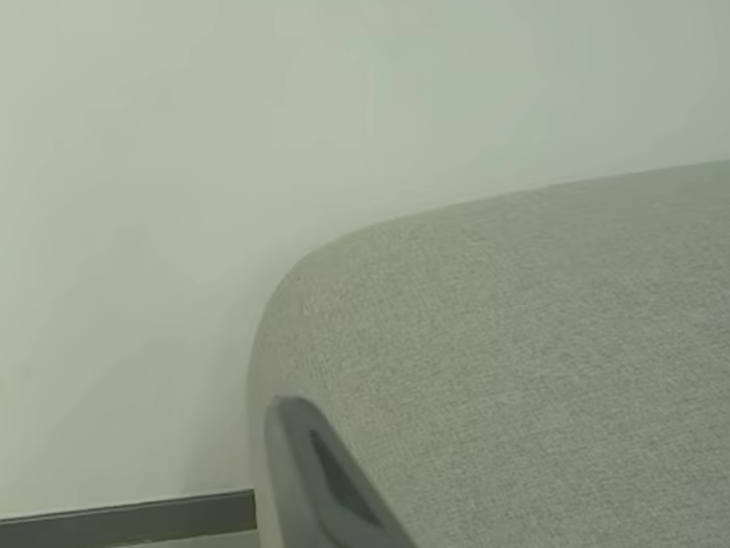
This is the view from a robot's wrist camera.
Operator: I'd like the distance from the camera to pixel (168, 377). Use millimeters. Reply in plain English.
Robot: 650 millimeters or so.
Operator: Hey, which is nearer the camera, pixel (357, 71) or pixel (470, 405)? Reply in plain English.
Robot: Pixel (470, 405) is nearer the lens.
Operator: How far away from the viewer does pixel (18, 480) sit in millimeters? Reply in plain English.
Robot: 667 millimeters.
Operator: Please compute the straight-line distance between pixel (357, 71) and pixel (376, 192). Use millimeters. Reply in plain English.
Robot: Around 89 millimeters.
